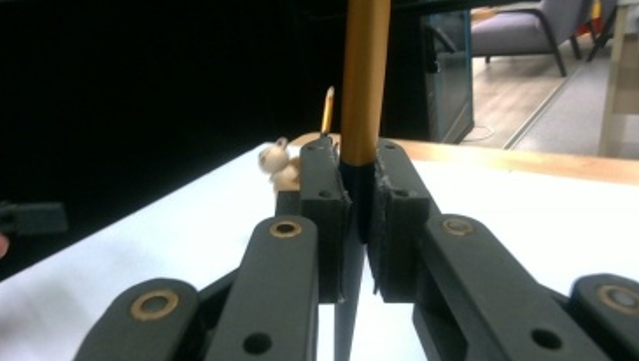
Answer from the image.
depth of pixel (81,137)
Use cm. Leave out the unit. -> 97.5
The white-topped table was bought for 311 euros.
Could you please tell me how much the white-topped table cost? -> 311 euros
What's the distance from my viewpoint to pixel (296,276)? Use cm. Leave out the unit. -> 6.2
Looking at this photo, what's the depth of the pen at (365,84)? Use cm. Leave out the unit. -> 8.8
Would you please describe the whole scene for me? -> A dark grey gripper holds a slender orange and black object upright over a white tabletop with a wooden edge. Behind it are a small pale animal-like figure and a pointed yellow pencil, against a mostly black background. A grey armchair stands on the floor at the upper right.
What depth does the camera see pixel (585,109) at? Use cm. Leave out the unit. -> 226.4
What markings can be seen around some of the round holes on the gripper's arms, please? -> Some of the holes are ringed with brass-coloured circles.
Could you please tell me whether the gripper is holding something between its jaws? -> Yes, it is.
